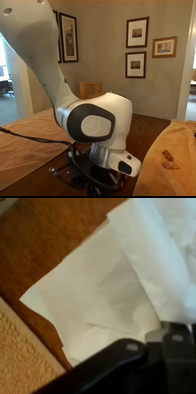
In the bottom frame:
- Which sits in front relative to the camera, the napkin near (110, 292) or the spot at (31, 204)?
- the napkin near (110, 292)
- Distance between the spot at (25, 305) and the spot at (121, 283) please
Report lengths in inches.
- roughly 2.8 in
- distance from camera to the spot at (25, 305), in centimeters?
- roughly 19.7 cm
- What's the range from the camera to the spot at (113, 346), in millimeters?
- roughly 122 mm
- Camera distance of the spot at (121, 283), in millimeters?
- roughly 151 mm
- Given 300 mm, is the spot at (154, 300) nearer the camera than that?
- yes
